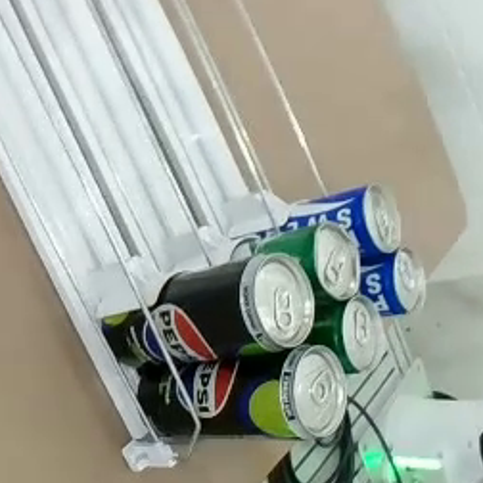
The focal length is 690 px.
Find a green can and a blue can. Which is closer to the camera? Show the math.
Green can: pixel (324, 246), depth ≈ 42.6 cm
Blue can: pixel (393, 282), depth ≈ 48.2 cm
Compare the depths: 42.6 < 48.2
Answer: green can
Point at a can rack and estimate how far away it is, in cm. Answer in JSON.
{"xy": [129, 186], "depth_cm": 49.9}
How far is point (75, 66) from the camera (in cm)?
48.2
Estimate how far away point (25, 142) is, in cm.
44.5
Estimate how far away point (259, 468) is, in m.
0.569
